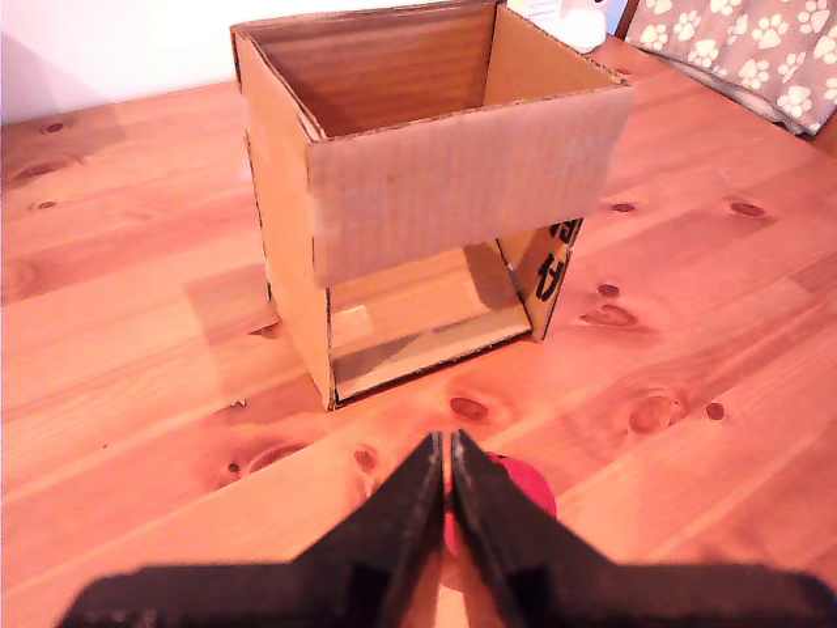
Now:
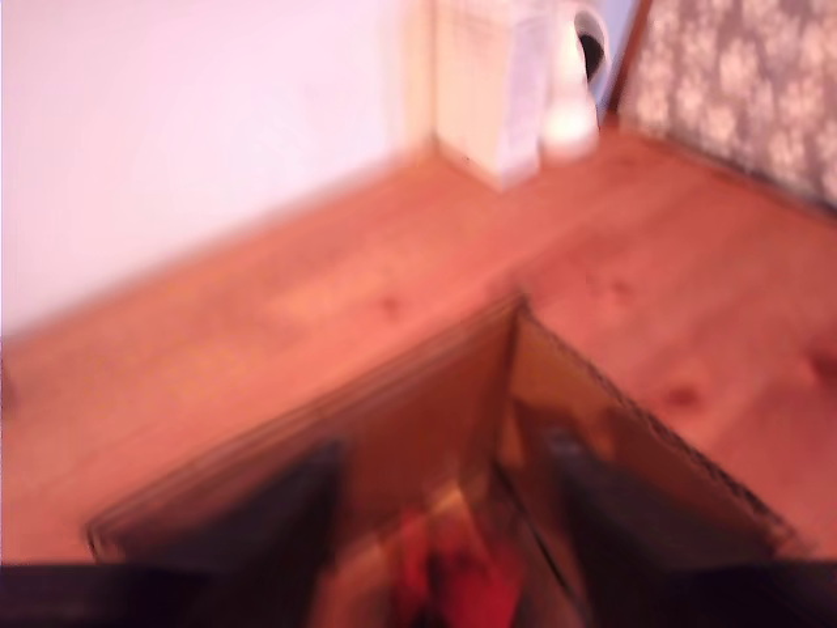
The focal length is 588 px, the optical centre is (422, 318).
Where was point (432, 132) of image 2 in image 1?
hidden
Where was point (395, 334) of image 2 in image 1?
hidden
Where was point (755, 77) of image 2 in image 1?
[737, 15]
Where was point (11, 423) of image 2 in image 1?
[114, 147]
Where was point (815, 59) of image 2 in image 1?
out of view
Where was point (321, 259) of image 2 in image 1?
hidden
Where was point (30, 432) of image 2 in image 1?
[129, 154]
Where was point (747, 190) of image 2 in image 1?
[718, 104]
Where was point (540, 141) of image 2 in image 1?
hidden
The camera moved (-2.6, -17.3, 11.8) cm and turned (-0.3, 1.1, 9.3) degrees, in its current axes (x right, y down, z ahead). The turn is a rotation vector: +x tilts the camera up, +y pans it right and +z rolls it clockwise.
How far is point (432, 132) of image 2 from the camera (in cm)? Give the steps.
In image 1: hidden, so can't triangulate
Depth ≈ 60.5 cm
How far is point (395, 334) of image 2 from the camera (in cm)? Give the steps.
In image 1: hidden, so can't triangulate
Depth ≈ 43.3 cm
